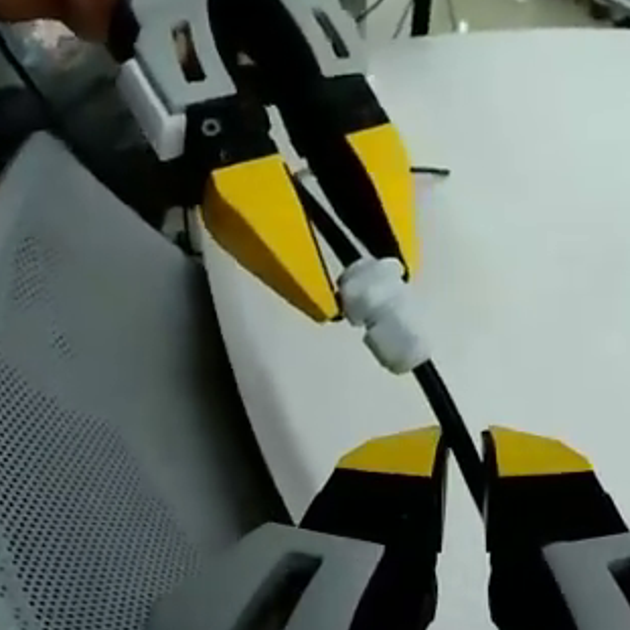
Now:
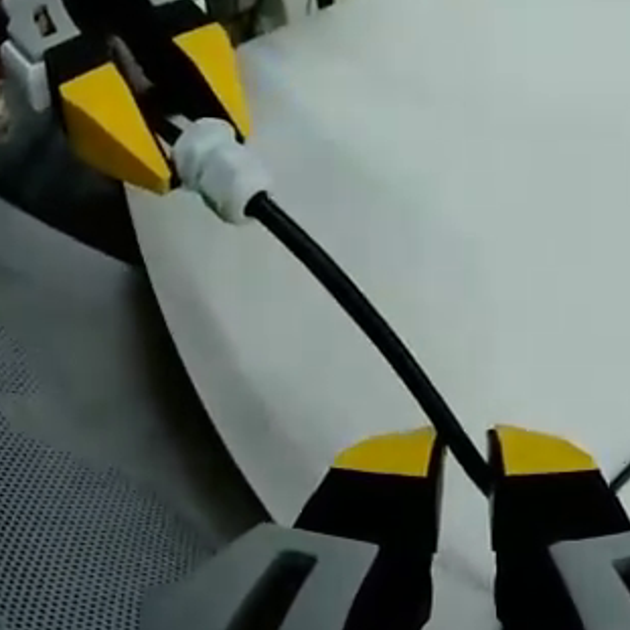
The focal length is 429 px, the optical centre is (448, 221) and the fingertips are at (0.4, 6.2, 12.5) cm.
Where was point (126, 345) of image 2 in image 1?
[173, 331]
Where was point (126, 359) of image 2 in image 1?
[170, 345]
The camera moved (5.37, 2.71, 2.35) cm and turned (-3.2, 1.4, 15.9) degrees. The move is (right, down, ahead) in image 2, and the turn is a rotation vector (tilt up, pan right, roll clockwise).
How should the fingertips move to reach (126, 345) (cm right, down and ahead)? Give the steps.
Match in image 1: (173, 331)
Lens distortion: too large to triangulate
Depth ≈ 22.9 cm
Right of the camera ≈ -22.6 cm
Down from the camera ≈ 8.7 cm
Offset = (right, down, depth) - fingertips = (-22.6, 8.7, 22.9) - (0.4, 6.2, 12.5) = (-23.0, 2.5, 10.4) cm
Between the fingers? no
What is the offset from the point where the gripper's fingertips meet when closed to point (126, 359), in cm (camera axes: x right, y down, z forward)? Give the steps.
Match in image 1: (170, 345)
Lens distortion: too large to triangulate
Depth ≈ 22.0 cm
Right of the camera ≈ -21.9 cm
Down from the camera ≈ 9.4 cm
Offset = (right, down, depth) - fingertips = (-21.9, 9.4, 22.0) - (0.4, 6.2, 12.5) = (-22.3, 3.2, 9.5) cm
Between the fingers? no
